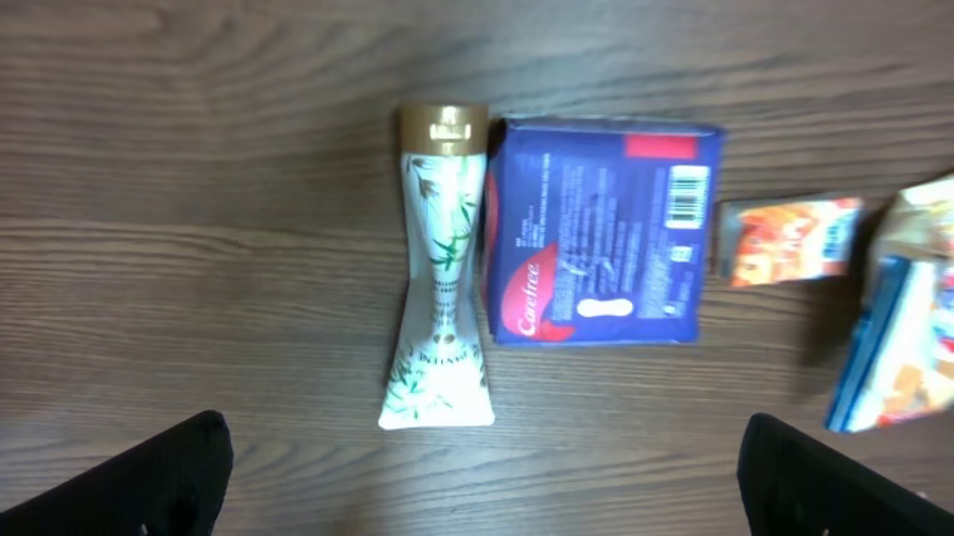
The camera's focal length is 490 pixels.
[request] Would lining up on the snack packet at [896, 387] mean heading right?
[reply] Yes.
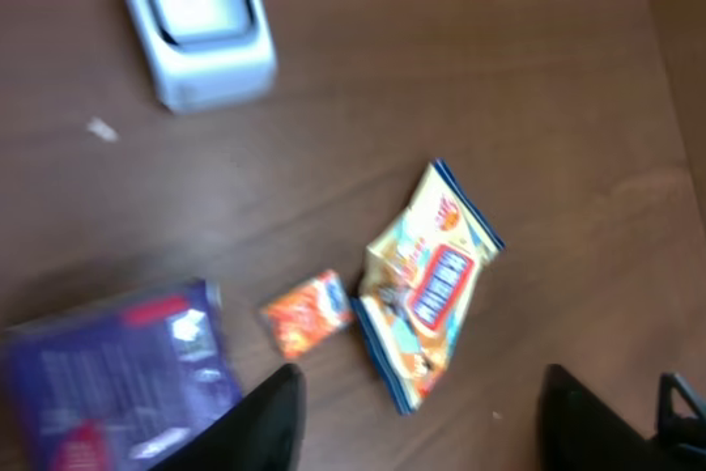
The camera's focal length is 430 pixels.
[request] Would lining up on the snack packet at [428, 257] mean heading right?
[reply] Yes.
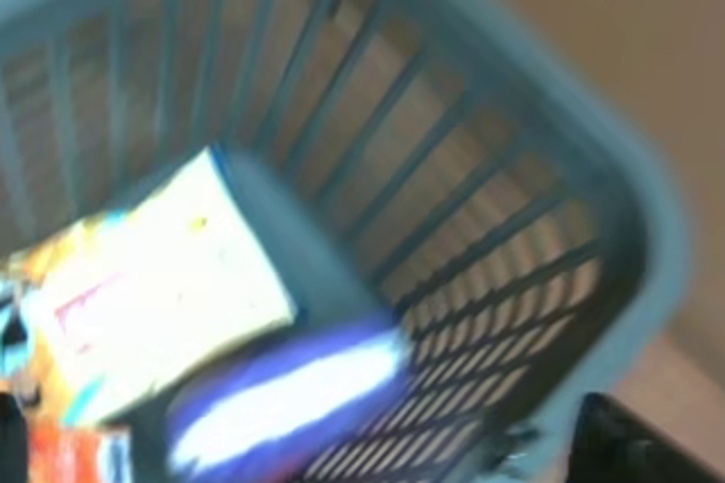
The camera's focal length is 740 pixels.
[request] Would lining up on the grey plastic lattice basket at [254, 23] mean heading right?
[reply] No.
